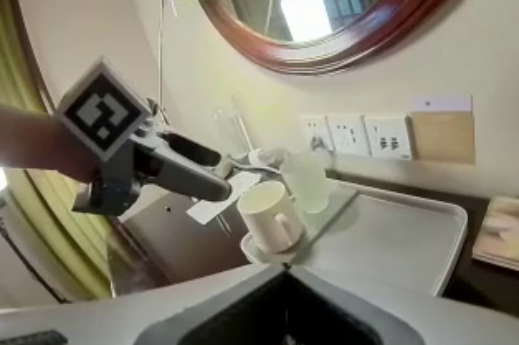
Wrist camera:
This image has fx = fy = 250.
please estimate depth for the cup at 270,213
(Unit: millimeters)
355mm or so.
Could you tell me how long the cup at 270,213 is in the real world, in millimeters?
It comes to about 119mm.
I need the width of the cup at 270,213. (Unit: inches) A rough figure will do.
My estimate is 3in.
